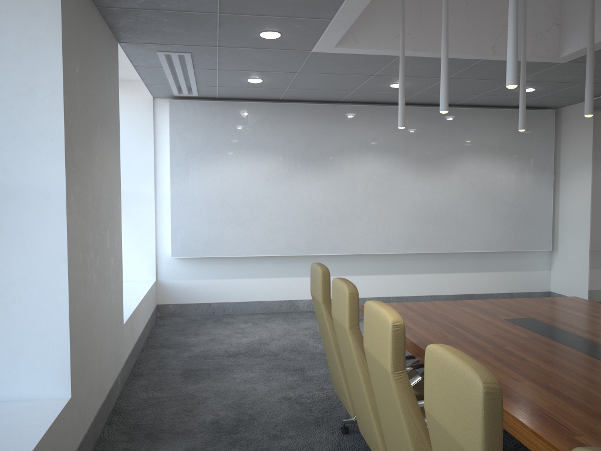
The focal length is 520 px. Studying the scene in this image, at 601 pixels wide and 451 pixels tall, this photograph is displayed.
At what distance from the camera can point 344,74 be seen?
6.67 m

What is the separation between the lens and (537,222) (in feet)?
30.2

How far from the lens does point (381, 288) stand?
355 inches

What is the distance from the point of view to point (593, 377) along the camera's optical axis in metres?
3.00

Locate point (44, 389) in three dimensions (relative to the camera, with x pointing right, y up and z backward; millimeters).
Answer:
(-1690, -1085, -3441)

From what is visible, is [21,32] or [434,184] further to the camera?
[434,184]

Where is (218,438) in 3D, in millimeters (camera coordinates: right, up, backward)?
(-662, -1708, -4178)

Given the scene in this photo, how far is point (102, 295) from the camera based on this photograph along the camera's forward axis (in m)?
4.44

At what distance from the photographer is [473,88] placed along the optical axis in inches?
299

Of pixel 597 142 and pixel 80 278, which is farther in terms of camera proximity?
pixel 597 142

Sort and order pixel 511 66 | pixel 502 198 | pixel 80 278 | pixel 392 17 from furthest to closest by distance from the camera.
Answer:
1. pixel 502 198
2. pixel 392 17
3. pixel 80 278
4. pixel 511 66

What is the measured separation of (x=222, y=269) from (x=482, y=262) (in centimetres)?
459

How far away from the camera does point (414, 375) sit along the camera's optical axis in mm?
4302

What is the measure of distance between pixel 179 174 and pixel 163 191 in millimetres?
421

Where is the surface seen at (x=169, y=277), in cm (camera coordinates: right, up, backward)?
(-212, -84, -843)

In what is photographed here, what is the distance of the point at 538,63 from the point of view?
616cm

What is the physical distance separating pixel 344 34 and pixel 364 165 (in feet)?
11.1

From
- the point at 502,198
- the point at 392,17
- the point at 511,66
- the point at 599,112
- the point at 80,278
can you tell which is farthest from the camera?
the point at 502,198

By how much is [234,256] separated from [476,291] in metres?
4.37

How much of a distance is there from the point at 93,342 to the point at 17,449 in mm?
1391

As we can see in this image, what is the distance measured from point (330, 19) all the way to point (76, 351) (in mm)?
3399

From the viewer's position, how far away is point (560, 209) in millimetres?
9252

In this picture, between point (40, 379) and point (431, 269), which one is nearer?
point (40, 379)
